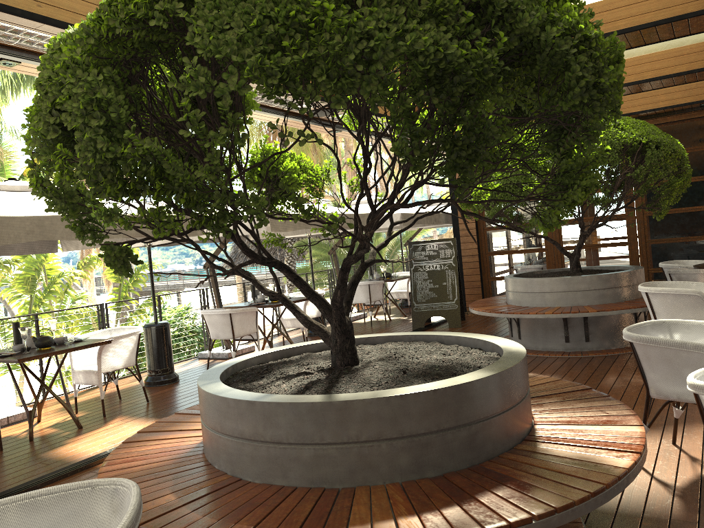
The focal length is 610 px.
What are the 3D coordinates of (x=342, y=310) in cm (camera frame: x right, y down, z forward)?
(-5, 27, 288)

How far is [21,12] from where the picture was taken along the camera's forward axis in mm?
3625

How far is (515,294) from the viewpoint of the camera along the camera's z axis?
286 inches

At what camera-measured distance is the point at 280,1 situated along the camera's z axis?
5.65ft

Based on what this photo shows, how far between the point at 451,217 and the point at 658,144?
549 cm

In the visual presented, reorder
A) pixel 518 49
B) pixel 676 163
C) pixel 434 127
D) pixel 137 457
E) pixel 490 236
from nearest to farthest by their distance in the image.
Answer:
pixel 434 127, pixel 518 49, pixel 137 457, pixel 676 163, pixel 490 236

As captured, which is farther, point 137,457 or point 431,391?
point 137,457

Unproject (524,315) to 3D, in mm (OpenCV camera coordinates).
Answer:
(1861, 679, 6588)

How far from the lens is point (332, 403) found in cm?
229

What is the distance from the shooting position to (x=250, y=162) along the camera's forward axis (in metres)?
4.09

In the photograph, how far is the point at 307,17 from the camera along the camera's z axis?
167 centimetres

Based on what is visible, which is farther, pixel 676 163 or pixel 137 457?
pixel 676 163

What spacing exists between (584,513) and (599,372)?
4128mm

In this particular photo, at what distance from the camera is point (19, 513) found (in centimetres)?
183

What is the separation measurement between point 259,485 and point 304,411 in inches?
14.2

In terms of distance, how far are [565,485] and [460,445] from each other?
16.0 inches

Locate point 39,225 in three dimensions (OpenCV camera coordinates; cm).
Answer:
(-233, -20, 454)

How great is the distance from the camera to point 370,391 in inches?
93.7

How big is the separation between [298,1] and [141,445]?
2319mm

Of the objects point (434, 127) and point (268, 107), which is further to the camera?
point (268, 107)

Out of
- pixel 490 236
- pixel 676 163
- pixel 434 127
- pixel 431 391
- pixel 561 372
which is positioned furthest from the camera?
pixel 490 236

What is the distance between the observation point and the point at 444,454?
91.8 inches

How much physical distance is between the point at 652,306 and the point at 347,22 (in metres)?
5.09
